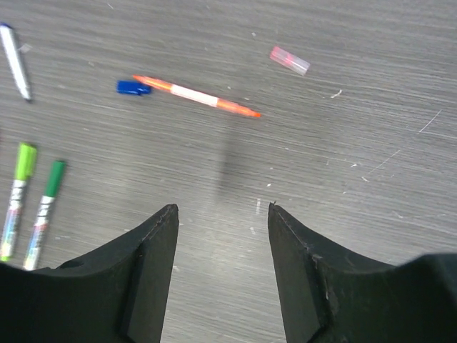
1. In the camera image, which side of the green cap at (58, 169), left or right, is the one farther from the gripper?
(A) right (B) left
B
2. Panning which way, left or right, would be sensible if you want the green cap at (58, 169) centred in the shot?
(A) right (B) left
B
